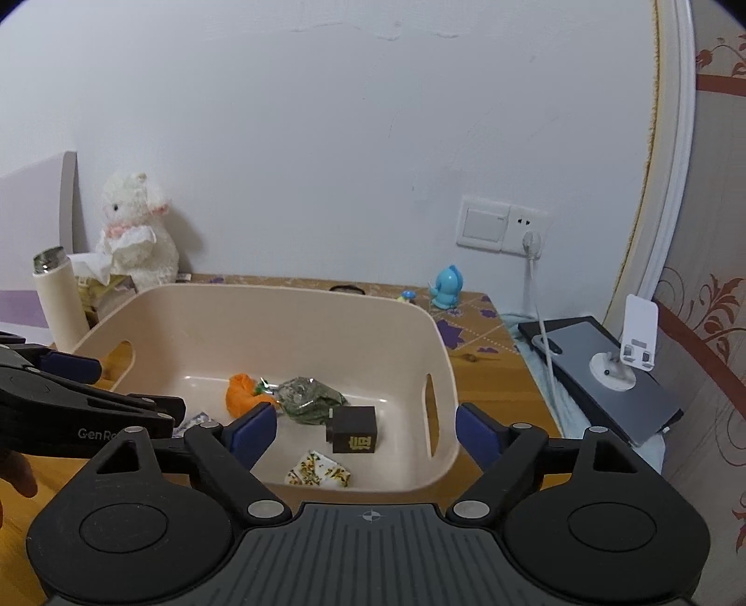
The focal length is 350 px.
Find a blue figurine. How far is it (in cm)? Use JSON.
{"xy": [449, 283], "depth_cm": 54.5}
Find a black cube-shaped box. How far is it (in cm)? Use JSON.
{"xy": [350, 426], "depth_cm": 29.7}
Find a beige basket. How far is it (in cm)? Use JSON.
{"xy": [376, 350], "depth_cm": 33.9}
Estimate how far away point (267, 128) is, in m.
0.48
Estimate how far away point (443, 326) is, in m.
0.53
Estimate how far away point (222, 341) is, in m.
0.33
